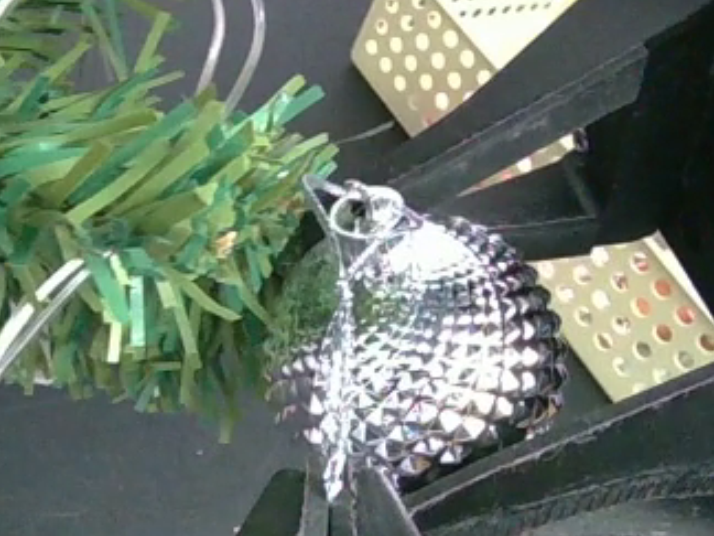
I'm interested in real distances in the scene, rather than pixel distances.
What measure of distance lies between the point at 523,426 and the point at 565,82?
0.178 feet

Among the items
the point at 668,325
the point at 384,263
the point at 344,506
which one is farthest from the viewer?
the point at 668,325

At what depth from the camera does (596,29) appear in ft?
0.456

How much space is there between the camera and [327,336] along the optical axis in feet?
0.404

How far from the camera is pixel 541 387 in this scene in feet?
0.402

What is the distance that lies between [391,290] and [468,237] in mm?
16

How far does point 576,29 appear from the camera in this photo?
14.1 cm

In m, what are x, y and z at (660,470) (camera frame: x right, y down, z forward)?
(0.037, 0.025, 0.108)

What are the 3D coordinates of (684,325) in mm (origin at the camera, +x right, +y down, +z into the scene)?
(143, 25, 385)

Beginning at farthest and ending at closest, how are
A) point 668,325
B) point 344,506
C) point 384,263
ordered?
point 668,325
point 384,263
point 344,506

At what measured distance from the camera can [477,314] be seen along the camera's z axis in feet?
0.407

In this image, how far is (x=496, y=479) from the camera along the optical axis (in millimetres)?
115

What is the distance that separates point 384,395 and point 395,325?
10 millimetres

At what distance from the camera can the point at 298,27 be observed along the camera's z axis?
1.686ft

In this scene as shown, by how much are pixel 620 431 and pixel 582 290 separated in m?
0.320

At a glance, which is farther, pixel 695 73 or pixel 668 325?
pixel 668 325

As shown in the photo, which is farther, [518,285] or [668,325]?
[668,325]

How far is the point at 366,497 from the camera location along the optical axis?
0.084 meters

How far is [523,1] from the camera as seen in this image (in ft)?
1.900

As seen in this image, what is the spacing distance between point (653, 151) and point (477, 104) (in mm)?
38

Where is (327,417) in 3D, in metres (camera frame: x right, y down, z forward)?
(-0.004, 0.020, 0.120)

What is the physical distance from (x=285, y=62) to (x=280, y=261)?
37.1 centimetres
